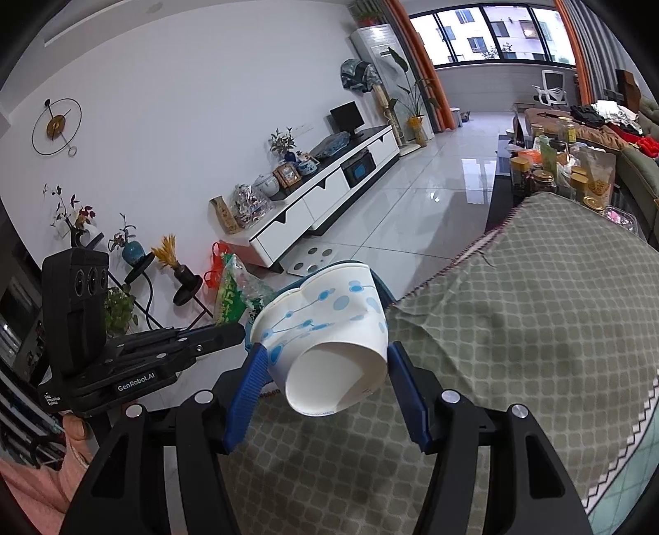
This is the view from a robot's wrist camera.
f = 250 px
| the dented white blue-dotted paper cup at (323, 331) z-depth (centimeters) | 11.1 |
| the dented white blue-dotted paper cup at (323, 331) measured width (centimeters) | 6.4 |
